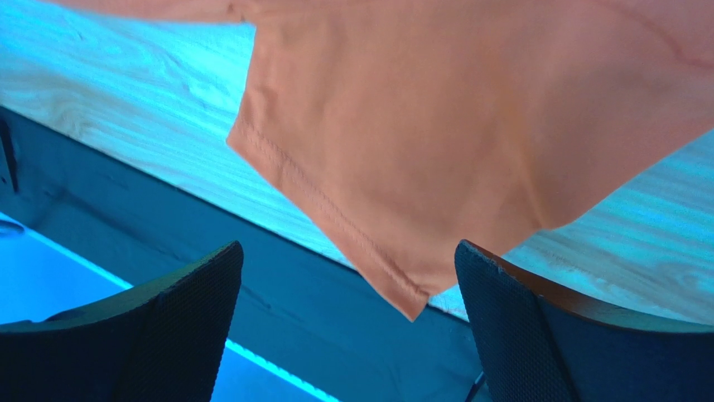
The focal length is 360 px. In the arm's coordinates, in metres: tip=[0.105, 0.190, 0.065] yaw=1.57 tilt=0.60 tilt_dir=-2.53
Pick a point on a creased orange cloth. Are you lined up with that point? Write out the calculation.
Creased orange cloth: pixel (449, 119)
Going straight down, the gripper lands at: (388, 194)
Error right in the image: about 0.029 m
Error up in the image: about 0.042 m
Image right, in the arm's axes = (cos(yaw), sin(yaw)) = (cos(1.57), sin(1.57)) = (0.001, 1.000)
Image up, in the arm's axes = (-sin(yaw), cos(yaw)) = (-1.000, 0.001)
Move = error right * image right + error up * image up = 0.029 * (0.001, 1.000) + 0.042 * (-1.000, 0.001) = (-0.042, 0.029) m
New position = tip + move = (0.105, 0.190) + (-0.042, 0.029) = (0.063, 0.219) m
Length of the move = sqrt((-0.042)^2 + 0.029^2) = 0.051 m
Lined up (within 0.02 m)? 0.051 >= 0.02, so no
